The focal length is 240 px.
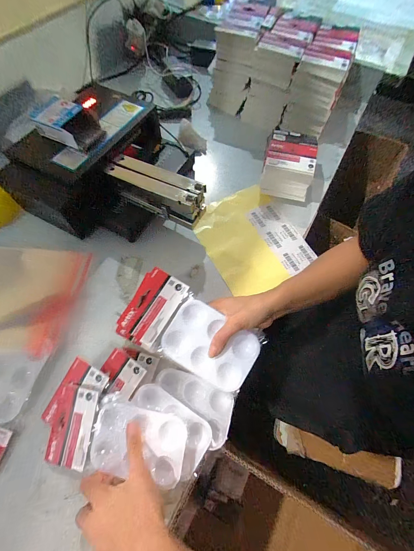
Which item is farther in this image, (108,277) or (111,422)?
(108,277)

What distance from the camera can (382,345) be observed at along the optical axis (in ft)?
0.875

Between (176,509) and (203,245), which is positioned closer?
(176,509)

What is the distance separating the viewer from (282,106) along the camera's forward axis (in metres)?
0.588

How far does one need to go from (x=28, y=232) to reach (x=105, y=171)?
0.208 metres

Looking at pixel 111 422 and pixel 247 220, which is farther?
pixel 247 220

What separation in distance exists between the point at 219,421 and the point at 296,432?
23.4 cm

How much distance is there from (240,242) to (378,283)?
0.263 m

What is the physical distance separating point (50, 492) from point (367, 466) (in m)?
0.509

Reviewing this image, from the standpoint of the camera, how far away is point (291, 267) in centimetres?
47.1

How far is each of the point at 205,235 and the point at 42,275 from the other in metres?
0.328

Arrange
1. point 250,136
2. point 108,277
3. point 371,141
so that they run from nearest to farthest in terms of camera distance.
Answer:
point 108,277 → point 250,136 → point 371,141

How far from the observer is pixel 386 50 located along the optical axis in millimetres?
698

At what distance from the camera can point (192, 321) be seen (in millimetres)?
327

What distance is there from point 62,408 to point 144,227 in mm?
334

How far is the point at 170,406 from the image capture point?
0.341 meters

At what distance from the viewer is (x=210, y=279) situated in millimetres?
454

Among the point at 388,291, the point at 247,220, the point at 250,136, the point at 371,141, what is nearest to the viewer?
the point at 388,291

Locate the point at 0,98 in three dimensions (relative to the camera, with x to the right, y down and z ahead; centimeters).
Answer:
(-47.0, -40.2, 53.7)

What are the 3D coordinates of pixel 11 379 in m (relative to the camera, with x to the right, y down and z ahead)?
(-0.302, 0.161, 0.365)

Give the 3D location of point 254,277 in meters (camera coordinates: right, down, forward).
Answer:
(0.094, 0.004, 0.466)

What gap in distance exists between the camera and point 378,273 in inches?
11.02

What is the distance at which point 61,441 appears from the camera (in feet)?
1.075
